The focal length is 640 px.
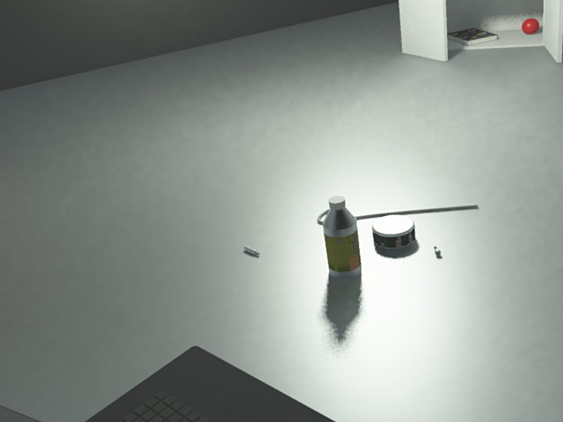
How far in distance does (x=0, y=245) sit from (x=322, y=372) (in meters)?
0.954

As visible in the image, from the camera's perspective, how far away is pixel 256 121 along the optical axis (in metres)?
2.120

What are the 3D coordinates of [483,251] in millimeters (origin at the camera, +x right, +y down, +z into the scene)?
(379, 76, 1206)

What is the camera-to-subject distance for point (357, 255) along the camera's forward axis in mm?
1183

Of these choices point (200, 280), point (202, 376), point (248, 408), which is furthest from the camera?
point (200, 280)

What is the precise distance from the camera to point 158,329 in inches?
44.78

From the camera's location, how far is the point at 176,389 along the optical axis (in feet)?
3.174

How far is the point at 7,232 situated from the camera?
5.299 ft

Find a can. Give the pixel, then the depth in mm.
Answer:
(393, 231), 1252 mm

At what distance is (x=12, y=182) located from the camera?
1945mm

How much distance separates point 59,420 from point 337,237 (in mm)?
541

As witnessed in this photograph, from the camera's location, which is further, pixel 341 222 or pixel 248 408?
pixel 341 222

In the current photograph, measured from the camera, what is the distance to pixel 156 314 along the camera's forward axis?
1180 mm

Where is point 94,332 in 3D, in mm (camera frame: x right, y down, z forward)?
(-334, 218, 1159)

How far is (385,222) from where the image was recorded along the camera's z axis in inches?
50.82

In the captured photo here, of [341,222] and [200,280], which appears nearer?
[341,222]

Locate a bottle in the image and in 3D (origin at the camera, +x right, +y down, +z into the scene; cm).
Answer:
[341, 240], at (10.9, 5.3, 115.6)

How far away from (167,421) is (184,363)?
0.125m

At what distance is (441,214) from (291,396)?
1.944 ft
